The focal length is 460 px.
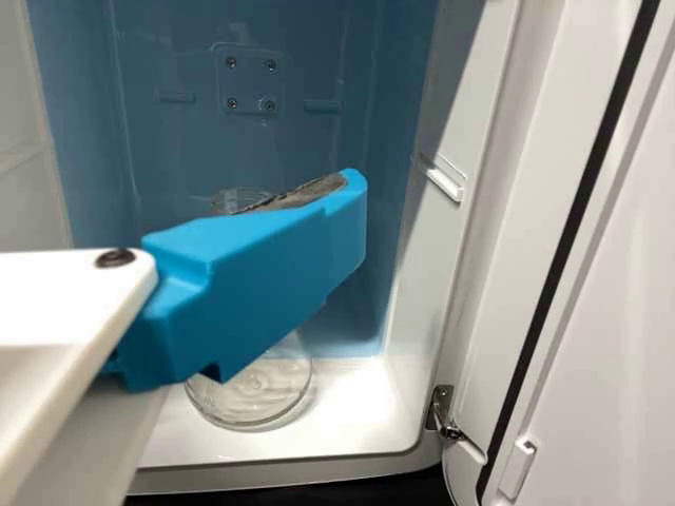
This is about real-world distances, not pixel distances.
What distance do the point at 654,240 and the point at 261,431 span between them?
0.217 metres

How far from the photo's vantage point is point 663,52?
13.9 cm

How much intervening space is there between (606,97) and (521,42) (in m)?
0.041

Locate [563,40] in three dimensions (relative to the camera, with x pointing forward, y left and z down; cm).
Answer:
(16.3, -8.1, -7.5)

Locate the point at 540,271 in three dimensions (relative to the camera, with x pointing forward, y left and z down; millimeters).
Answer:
(186, -83, 7)

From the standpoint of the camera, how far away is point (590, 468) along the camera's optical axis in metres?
0.187

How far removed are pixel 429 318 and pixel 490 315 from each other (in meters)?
0.039

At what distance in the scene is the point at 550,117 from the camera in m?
0.171

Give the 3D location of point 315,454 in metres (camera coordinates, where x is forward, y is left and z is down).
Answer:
(0.261, 0.010, 0.114)

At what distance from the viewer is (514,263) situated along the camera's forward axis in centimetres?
19.6

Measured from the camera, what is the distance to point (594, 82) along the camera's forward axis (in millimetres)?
156

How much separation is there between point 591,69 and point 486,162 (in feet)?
0.161

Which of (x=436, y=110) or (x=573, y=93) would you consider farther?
(x=436, y=110)

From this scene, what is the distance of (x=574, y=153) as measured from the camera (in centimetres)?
16.6

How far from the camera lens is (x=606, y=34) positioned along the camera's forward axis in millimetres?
151

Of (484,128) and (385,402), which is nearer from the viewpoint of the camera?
(484,128)

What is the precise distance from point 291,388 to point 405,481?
0.287 feet

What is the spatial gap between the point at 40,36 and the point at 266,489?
10.34 inches

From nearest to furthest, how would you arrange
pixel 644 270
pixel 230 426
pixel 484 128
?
pixel 644 270 → pixel 484 128 → pixel 230 426

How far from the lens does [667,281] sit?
15.0 cm

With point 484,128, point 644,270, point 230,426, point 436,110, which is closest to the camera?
point 644,270

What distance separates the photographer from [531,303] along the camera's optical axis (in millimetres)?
192
